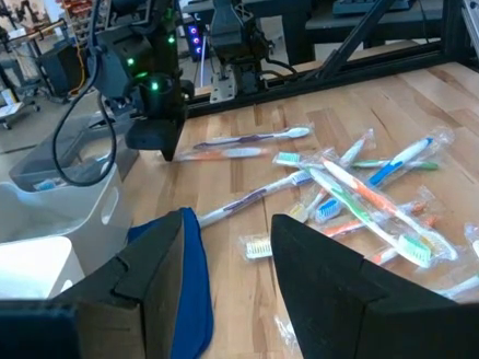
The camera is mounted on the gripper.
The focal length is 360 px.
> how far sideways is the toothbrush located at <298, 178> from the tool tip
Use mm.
right: 117 mm
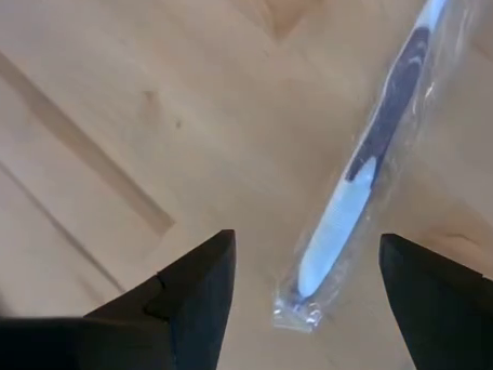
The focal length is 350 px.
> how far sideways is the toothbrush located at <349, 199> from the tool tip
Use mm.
right: 18 mm
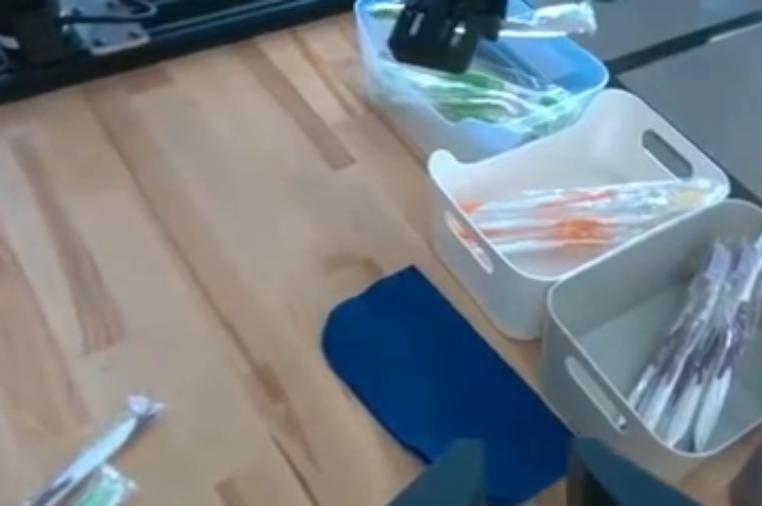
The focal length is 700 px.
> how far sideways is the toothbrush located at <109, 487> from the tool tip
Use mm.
left: 221 mm
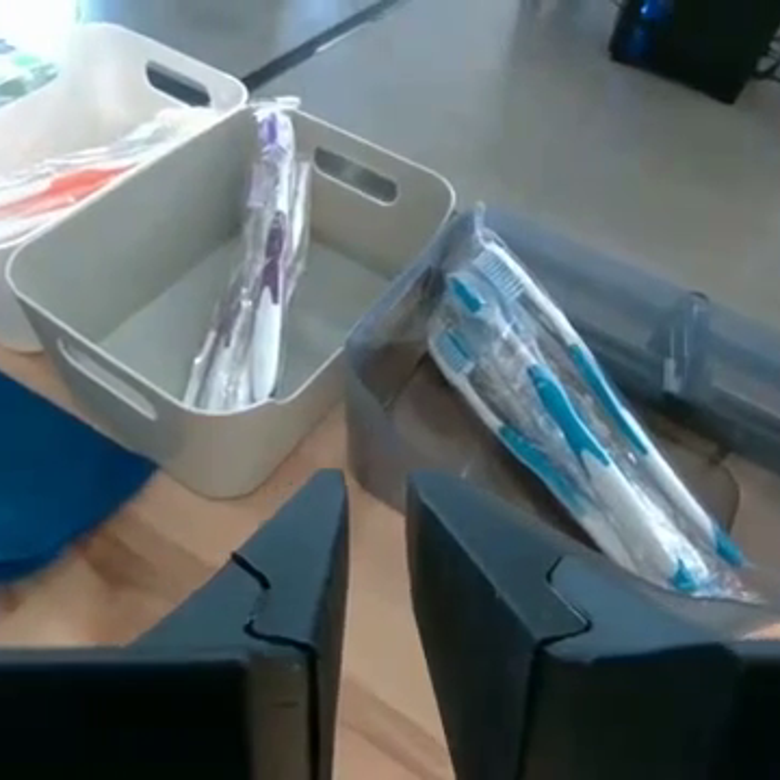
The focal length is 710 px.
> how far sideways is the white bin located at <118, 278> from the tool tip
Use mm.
left: 119 mm
